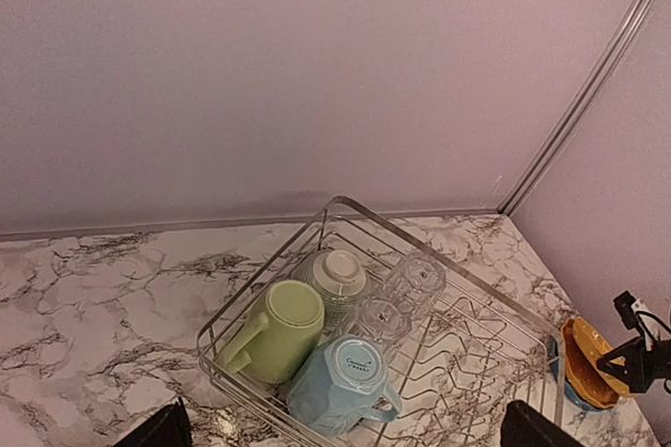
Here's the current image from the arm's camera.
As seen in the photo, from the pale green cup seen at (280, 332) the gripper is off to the right.
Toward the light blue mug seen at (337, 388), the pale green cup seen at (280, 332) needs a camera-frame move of 2.0 inches right, 1.6 inches down and 1.3 inches back.
